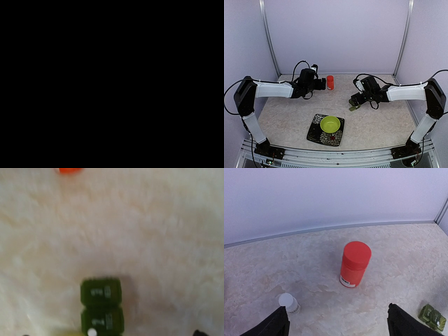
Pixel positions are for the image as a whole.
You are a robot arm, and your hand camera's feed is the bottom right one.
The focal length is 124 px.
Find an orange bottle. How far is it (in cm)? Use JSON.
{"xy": [354, 264], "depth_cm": 21.0}
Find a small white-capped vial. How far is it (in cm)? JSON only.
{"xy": [287, 302], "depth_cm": 19.9}
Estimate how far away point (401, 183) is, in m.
0.365
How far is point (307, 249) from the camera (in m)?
0.357
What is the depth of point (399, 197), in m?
0.419
